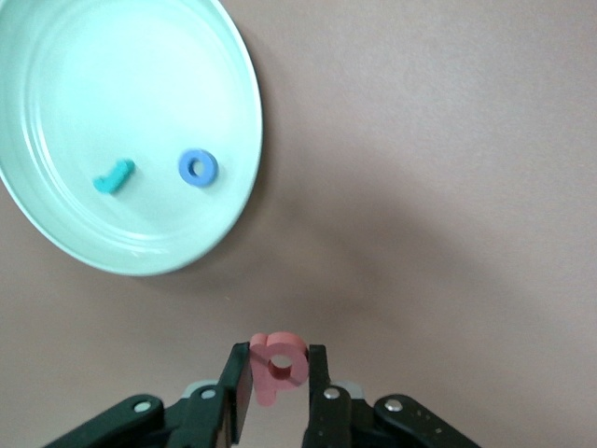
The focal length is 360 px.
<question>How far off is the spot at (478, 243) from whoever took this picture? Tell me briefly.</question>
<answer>Roughly 217mm.</answer>
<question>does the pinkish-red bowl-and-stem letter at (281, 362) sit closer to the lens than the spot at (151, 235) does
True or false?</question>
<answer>True.</answer>
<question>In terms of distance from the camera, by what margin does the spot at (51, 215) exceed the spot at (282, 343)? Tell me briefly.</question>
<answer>103mm farther.</answer>
